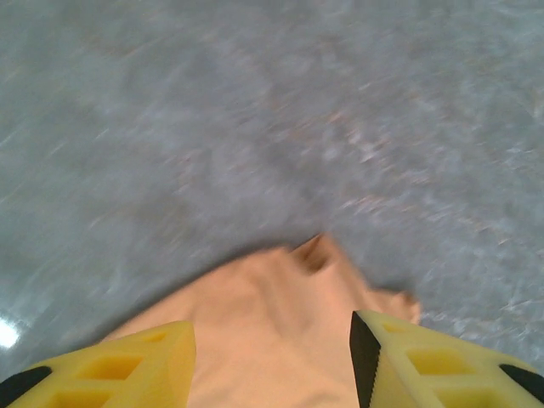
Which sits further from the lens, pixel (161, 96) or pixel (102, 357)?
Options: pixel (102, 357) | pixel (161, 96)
pixel (161, 96)
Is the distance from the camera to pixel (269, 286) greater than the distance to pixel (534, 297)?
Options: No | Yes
No
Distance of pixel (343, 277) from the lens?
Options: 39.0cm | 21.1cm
21.1cm
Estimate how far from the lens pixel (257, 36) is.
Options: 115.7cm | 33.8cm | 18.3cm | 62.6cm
18.3cm
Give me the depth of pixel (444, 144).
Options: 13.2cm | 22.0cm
22.0cm
